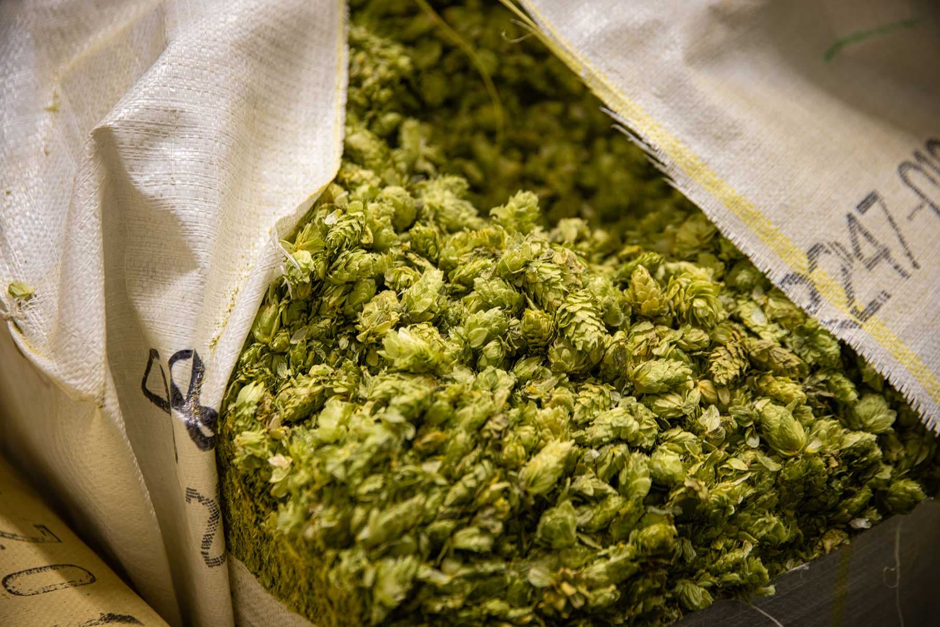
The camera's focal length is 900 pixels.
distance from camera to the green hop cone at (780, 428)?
0.438 metres, roughly.
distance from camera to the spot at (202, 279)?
0.445 metres, roughly.
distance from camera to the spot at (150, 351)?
0.453 metres, roughly.
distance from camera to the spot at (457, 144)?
0.583 metres, roughly.
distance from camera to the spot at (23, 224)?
0.454 metres, roughly.
